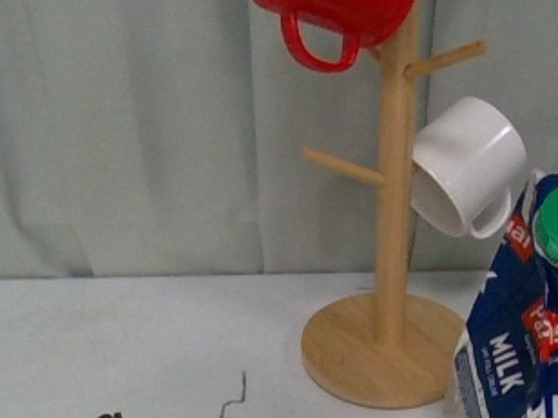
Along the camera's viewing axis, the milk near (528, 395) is 28 centimeters out.
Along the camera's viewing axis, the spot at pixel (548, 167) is 54 centimeters out.
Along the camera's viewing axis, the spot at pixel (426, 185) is 45 centimeters out.
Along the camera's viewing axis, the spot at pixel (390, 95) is 42 centimeters out.
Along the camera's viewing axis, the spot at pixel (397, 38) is 40 centimeters out.
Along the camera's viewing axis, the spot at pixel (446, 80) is 50 centimeters out.
